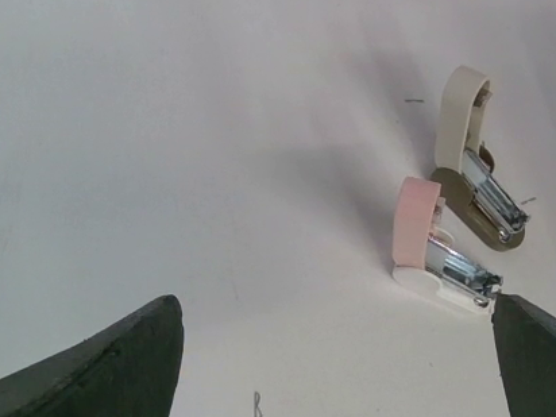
In the comparison between point (81, 192) and point (109, 338), the closer to the camera is point (109, 338).
From the lens, point (531, 405) is about 11 centimeters away.
The depth of point (100, 216) is 26 centimeters.
The distance from the camera to point (232, 151) is 29 centimeters.
The distance from the camera to point (320, 151) is 30 centimeters.
The depth of point (433, 60) is 35 centimeters.
From point (433, 60) to point (81, 192) it is 21 centimeters.
